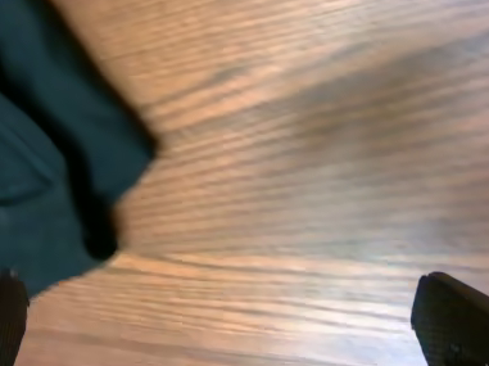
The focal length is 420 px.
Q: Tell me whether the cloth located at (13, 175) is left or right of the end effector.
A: left
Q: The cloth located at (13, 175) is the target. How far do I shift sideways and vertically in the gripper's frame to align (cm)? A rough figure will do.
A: 14 centimeters to the left, then 6 centimeters down
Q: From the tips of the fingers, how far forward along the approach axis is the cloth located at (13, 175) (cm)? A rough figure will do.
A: around 17 centimeters
